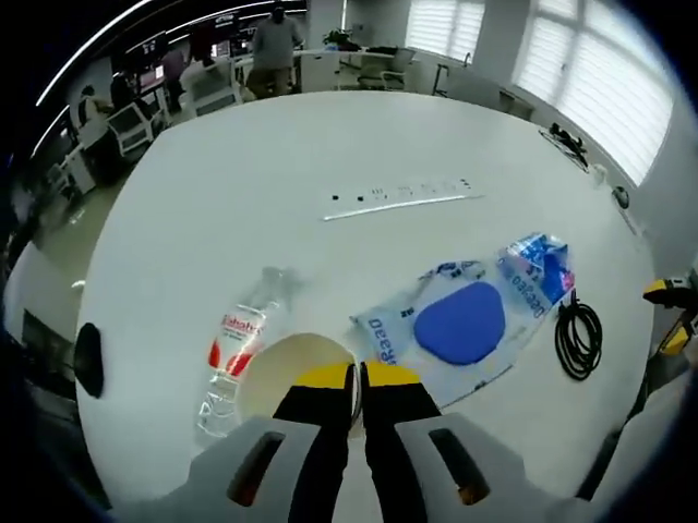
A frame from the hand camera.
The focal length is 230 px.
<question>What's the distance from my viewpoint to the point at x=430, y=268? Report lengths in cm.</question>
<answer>24.9 cm</answer>
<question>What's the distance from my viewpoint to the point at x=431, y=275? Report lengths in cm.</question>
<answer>23.5 cm</answer>
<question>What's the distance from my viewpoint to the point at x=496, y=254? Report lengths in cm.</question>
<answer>26.2 cm</answer>
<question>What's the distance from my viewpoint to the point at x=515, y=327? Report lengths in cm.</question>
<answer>20.2 cm</answer>
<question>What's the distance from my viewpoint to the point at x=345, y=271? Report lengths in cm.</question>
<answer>24.0 cm</answer>
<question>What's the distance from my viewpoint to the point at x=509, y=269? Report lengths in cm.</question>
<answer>23.5 cm</answer>
